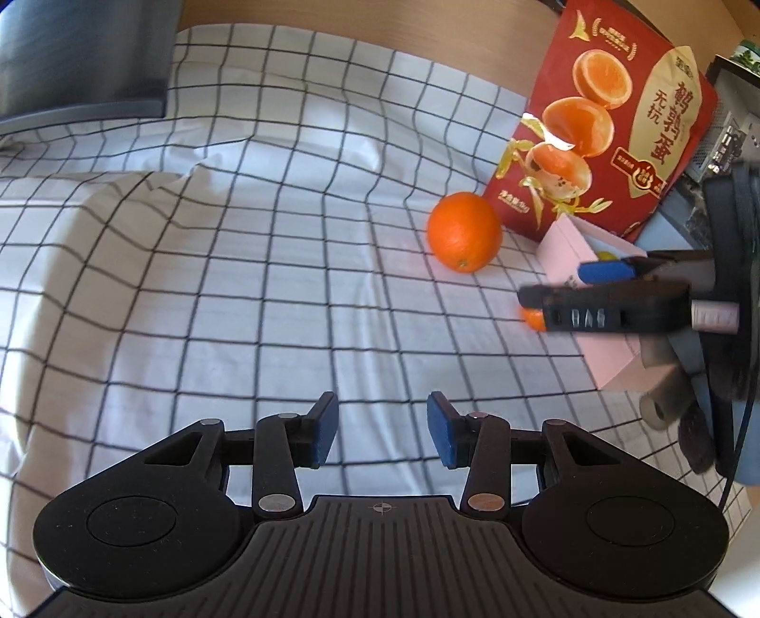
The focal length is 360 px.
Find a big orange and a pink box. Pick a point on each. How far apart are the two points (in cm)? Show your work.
Big orange: pixel (464, 232), depth ≈ 28.5 cm
Pink box: pixel (565, 247), depth ≈ 35.3 cm
Difference across the image ≈ 13.5 cm
Depth difference = 35.3 − 28.5 = 6.8 cm
Total distance = √(difference across the image² + depth difference²) = √(13.5² + 6.8²) = 15.1 cm
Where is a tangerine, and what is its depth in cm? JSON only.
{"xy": [533, 321], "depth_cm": 30.0}
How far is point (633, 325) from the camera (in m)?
0.150
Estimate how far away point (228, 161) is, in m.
0.304
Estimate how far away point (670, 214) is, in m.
0.433
